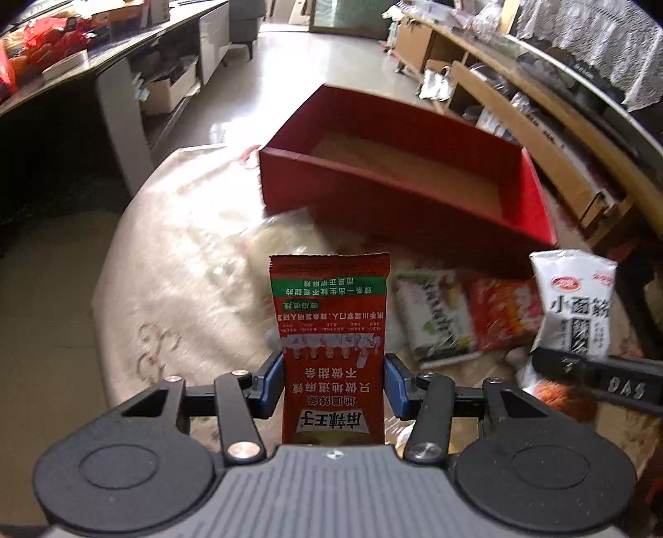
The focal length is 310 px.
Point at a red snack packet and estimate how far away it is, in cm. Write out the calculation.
Pixel: (331, 326)
Endpoints: (281, 348), (383, 348)
Apparent span = 383 − 281 = 102 px
Actual span ≈ 4.2 cm
Depth = focal length × actual span ÷ apparent span = 310 × 4.2 ÷ 102 = 12.8 cm
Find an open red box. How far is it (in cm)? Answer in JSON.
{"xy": [385, 198], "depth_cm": 24.2}
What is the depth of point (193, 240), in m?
0.26
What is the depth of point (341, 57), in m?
1.43
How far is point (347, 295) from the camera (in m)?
0.12
